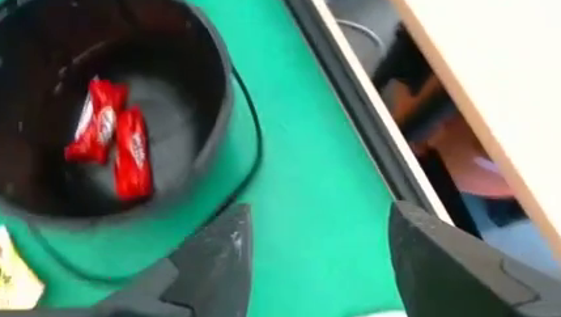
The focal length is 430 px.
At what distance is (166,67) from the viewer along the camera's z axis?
38.1 centimetres

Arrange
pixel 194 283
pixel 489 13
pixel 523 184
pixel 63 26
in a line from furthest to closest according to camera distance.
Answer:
1. pixel 489 13
2. pixel 523 184
3. pixel 63 26
4. pixel 194 283

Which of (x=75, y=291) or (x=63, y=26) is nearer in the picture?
(x=63, y=26)

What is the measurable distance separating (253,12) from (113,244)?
262 mm

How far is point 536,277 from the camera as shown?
6.7 centimetres

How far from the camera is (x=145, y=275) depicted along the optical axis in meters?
0.068

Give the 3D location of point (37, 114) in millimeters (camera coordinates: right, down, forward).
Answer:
(-196, -35, 336)

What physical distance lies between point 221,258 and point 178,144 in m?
0.324

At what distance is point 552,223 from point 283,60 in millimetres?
289

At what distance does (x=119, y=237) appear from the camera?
0.370 meters

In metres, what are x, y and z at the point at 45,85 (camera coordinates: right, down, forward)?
(-0.190, -0.059, 0.338)

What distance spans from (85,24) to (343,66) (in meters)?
0.230

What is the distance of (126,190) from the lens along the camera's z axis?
36.6cm

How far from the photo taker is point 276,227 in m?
0.381

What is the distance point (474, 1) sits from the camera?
0.425 metres

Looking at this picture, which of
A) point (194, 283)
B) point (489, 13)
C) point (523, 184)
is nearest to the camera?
point (194, 283)

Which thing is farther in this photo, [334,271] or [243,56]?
[243,56]

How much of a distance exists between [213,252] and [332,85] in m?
0.357

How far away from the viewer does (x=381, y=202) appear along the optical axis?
15.45 inches

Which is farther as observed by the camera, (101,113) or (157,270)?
(101,113)

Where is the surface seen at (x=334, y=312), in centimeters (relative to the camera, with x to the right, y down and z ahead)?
(4.6, 13.3, 36.6)

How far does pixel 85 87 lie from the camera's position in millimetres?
373

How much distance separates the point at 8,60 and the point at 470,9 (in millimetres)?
411
